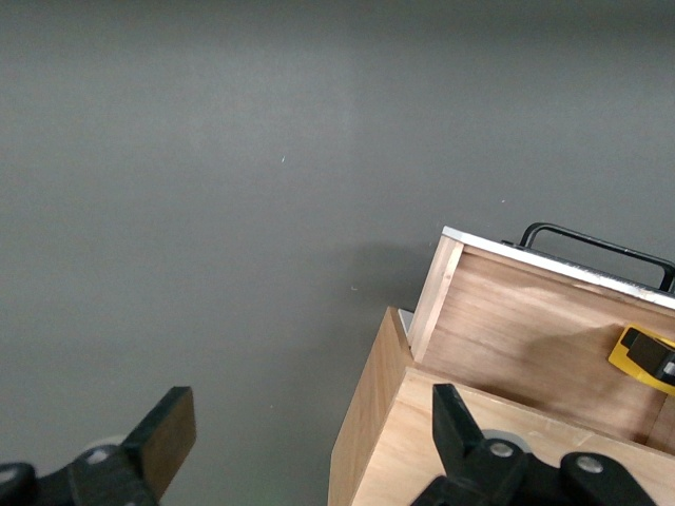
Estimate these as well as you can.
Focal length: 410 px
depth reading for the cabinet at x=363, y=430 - 47.2 cm
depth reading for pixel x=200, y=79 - 54.3 cm
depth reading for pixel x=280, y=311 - 59.8 cm
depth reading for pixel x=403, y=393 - 38.6 cm
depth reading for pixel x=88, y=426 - 64.3 cm
